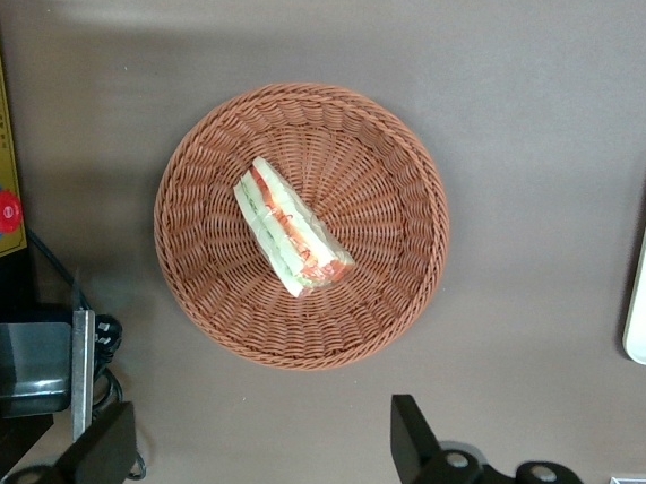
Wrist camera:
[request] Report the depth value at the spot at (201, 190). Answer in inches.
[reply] Approximately 18.1 inches.
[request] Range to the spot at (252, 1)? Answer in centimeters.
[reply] Depth: 43.5 centimeters.
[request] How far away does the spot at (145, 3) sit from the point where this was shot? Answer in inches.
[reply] Its depth is about 17.2 inches.
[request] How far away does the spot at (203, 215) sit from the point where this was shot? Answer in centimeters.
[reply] Close to 47.2 centimeters.
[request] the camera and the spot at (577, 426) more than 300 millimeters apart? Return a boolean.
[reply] True
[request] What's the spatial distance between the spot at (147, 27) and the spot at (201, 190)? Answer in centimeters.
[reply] ~16.9 centimeters
